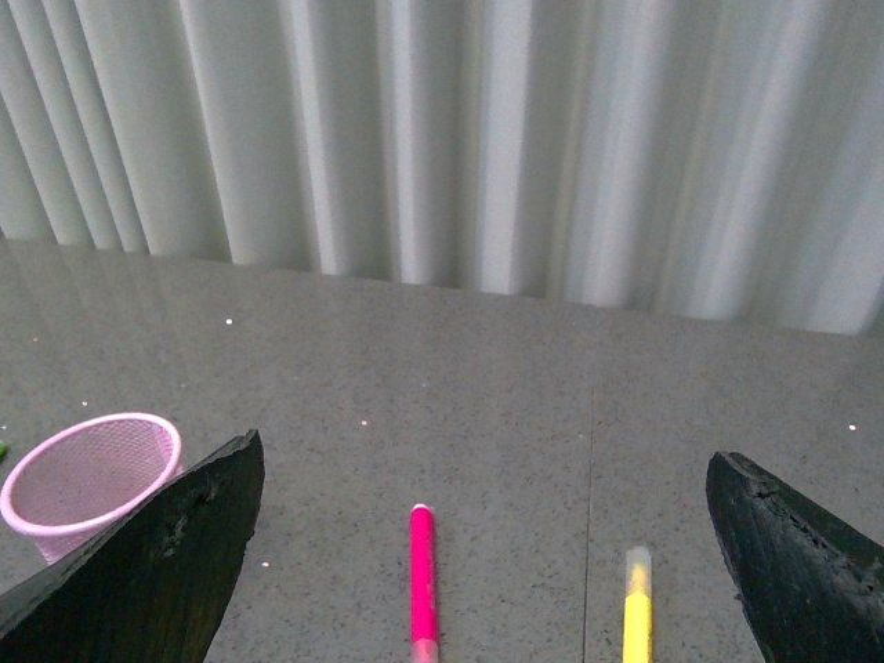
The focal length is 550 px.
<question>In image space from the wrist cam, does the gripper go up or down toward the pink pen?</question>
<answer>Down.</answer>
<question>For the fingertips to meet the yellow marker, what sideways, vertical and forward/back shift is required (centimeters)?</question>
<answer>Right 10.7 cm, down 23.1 cm and forward 12.3 cm.</answer>
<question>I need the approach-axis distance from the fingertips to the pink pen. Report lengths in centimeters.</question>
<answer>About 11.3 cm.</answer>
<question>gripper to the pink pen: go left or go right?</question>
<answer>Left.</answer>
